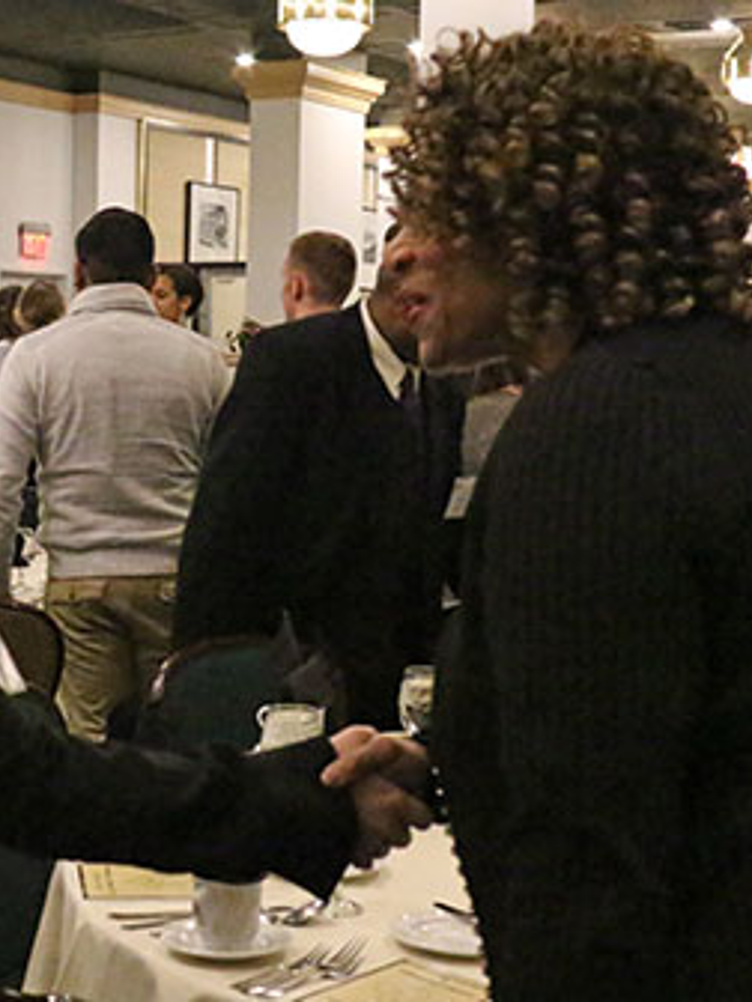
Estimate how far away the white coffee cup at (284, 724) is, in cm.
241.8
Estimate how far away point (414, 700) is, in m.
2.67
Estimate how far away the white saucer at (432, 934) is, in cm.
212.7
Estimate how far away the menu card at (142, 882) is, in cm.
234.2
